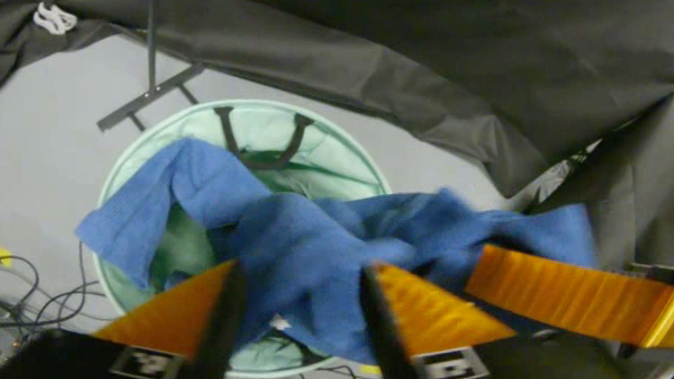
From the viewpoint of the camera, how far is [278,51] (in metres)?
0.802

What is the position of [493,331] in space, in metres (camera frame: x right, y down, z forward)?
(0.049, 0.054, 0.101)

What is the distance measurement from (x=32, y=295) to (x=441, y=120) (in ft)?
3.484

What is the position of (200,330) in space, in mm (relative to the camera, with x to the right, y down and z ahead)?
(-41, 54, 103)

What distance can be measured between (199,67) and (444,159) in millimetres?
708

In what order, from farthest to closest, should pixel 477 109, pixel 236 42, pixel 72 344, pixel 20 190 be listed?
pixel 477 109, pixel 236 42, pixel 20 190, pixel 72 344

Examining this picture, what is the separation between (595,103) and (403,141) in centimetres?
52.2

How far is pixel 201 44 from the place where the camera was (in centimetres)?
77.0

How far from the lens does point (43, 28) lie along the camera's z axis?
56.6 cm

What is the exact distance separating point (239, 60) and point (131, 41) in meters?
0.302

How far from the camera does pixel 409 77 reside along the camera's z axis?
2.787 ft

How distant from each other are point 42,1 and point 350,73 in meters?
0.805

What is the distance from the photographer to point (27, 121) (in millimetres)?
579

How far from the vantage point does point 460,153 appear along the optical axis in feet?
3.287

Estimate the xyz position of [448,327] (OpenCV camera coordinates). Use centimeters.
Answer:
(3.6, 5.3, 10.7)

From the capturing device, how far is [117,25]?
68.3 cm

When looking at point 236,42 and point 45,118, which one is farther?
point 236,42

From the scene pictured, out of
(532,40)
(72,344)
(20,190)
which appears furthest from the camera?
(532,40)

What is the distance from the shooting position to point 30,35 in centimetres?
55.0

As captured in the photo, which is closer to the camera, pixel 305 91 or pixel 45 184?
pixel 45 184

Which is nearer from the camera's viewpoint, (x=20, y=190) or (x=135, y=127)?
(x=20, y=190)

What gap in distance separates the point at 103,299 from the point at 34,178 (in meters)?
0.315

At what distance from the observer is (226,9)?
0.701 meters
